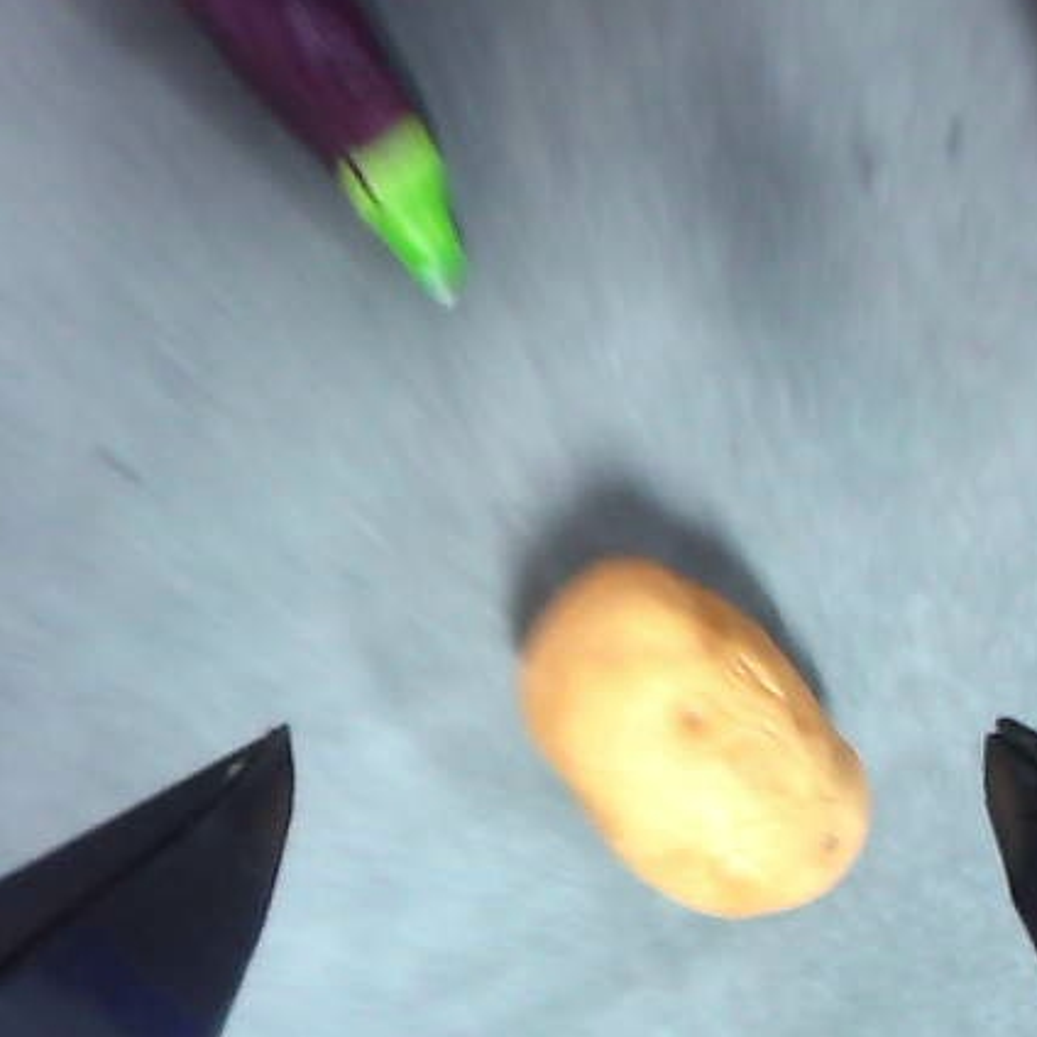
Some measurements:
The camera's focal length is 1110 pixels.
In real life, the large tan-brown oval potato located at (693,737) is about 9.1 cm long.
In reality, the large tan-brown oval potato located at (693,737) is 5.5 cm wide.
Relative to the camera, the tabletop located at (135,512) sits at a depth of 26.1 cm.
